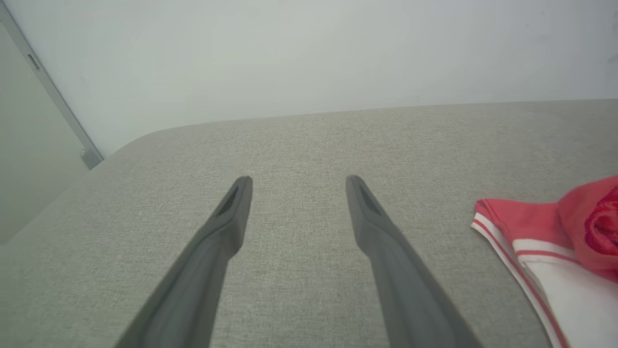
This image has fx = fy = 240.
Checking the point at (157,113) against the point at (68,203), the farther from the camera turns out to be the point at (157,113).
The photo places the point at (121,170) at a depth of 35.0 centimetres.
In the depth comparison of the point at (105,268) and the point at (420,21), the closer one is the point at (105,268).
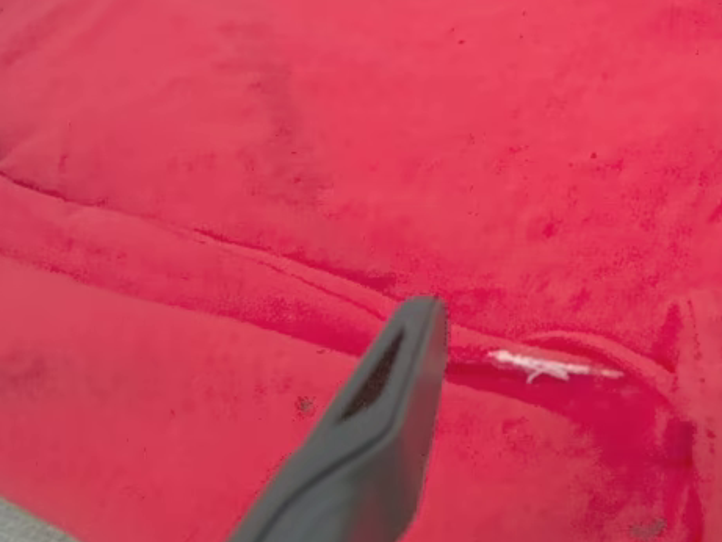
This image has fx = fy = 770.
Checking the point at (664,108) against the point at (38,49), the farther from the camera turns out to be the point at (38,49).
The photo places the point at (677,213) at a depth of 17.7 centimetres.
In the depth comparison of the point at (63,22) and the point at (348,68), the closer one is the point at (348,68).
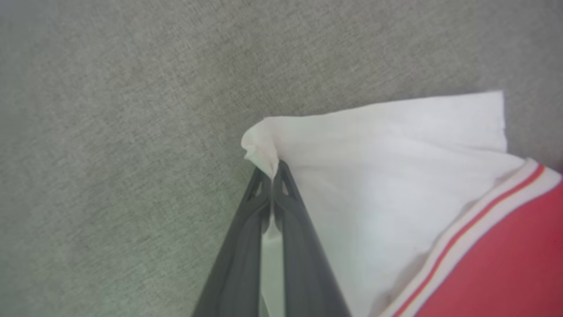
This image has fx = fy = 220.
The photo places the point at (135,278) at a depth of 10.6 centimetres.
